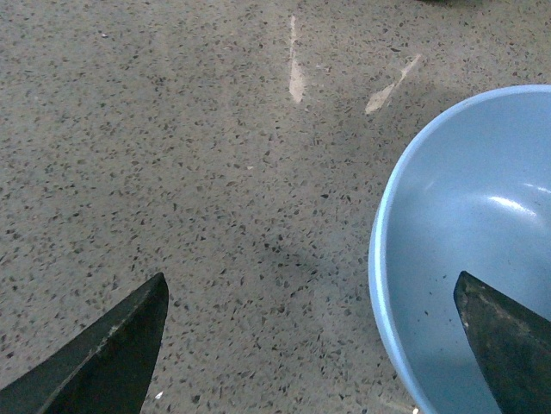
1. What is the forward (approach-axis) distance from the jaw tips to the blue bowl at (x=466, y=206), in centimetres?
Estimated 6.6 cm.
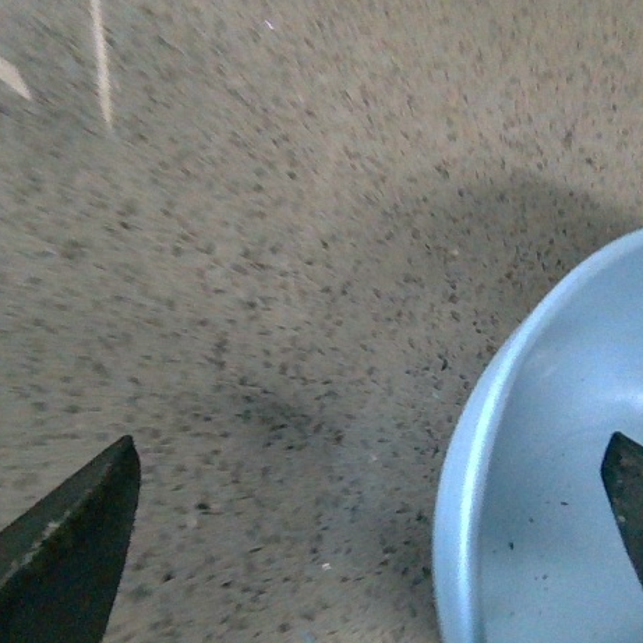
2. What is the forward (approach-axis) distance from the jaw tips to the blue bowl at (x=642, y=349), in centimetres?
Estimated 4.0 cm.
